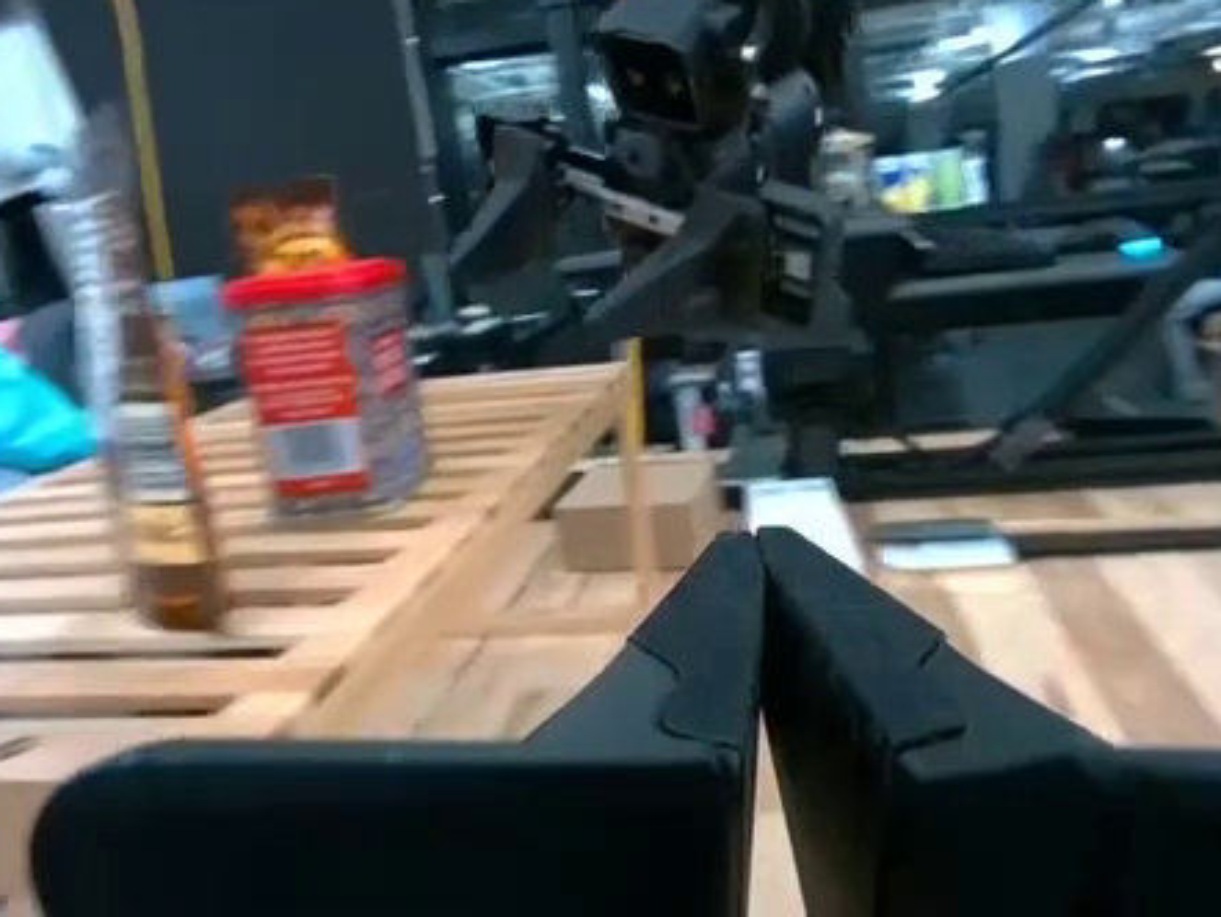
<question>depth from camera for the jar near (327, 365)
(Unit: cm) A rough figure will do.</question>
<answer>It's roughly 28 centimetres from the lens.</answer>
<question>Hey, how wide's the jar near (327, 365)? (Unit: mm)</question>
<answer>Roughly 57 millimetres.</answer>
